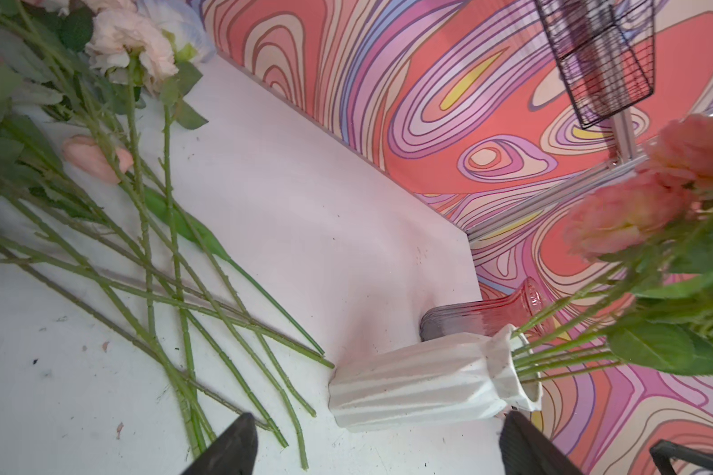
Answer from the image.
Q1. Along the tool's pointing axis, how far past the tip is the white ribbed vase @ [422, 387]? Answer in cm. Roughly is fine. Say it as you would aloud.
A1. fifteen centimetres

Q2. How far left/right must the TCP travel to sit in line with the white ribbed vase @ [422, 387]? Answer in cm. Roughly is fine. Say it as you would aloud.
A2. right by four centimetres

